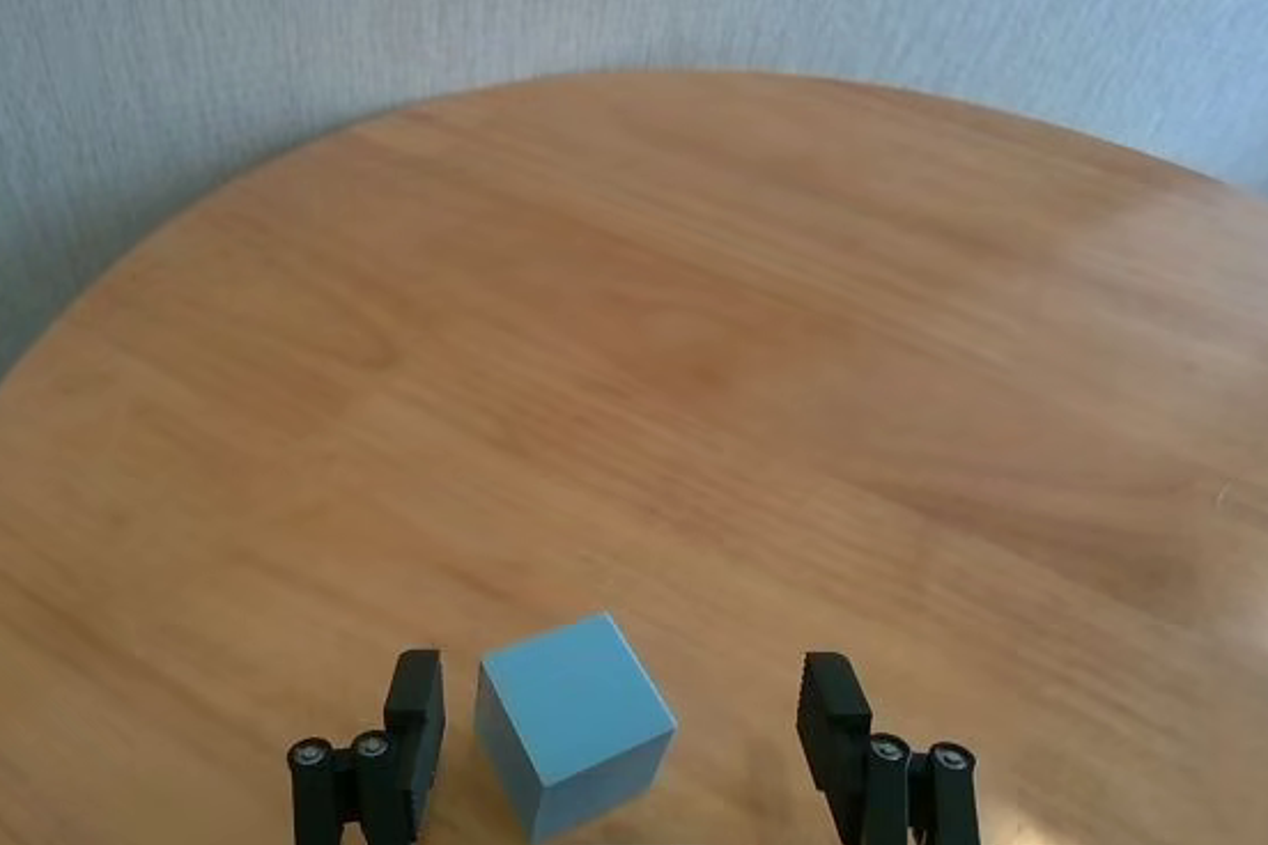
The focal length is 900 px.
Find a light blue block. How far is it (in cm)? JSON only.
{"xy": [573, 722], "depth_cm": 17.6}
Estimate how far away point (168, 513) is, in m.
0.239
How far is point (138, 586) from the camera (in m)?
0.222
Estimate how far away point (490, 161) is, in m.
0.380
